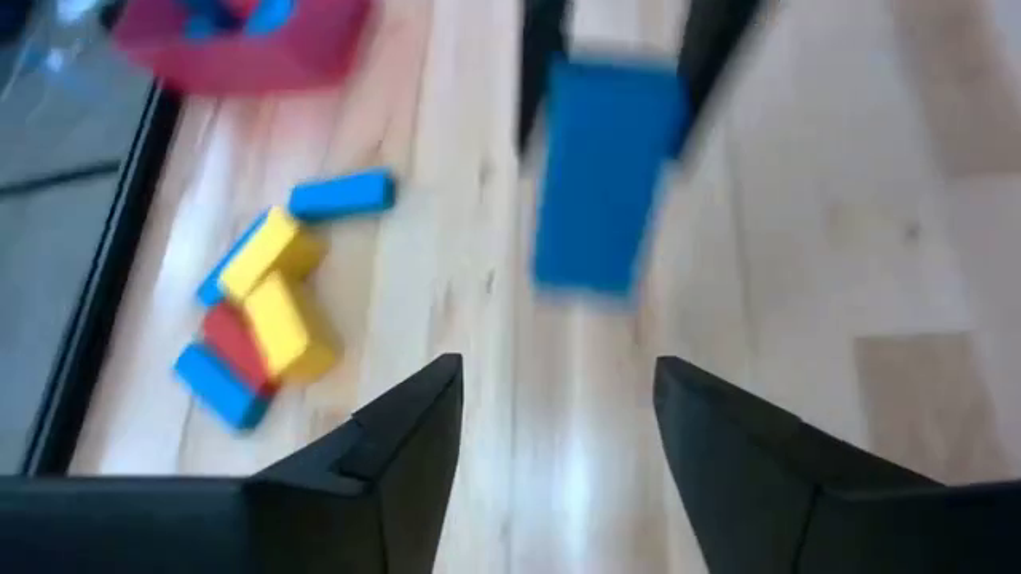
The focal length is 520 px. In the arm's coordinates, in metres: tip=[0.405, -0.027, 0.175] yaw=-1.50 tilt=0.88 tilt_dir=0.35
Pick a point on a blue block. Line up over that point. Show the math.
Blue block: at (599, 176)
Going straight down, the gripper lands at: (648, 481)
Error right in the picture ≈ 0.012 m (measured in the arm's xy plane; from this camera angle, the point appears left of the landing spot)
Error up in the picture ≈ 0.048 m
Picture right, in the arm's axes = (cos(yaw), sin(yaw)) = (cos(-1.50), sin(-1.50)) = (0.071, -0.997)
Picture up, in the arm's axes = (-sin(yaw), cos(yaw)) = (0.997, 0.071)
Move = error right * picture right + error up * picture up = 0.012 * (0.071, -0.997) + 0.048 * (0.997, 0.071) = (0.049, -0.009) m
New position = tip + move = (0.405, -0.027) + (0.049, -0.009) = (0.454, -0.036) m
Distance to move = sqrt(0.049^2 + (-0.009)^2) = 0.050 m
Lined up before moving (within 0.02 m)? 0.050 >= 0.02, so no
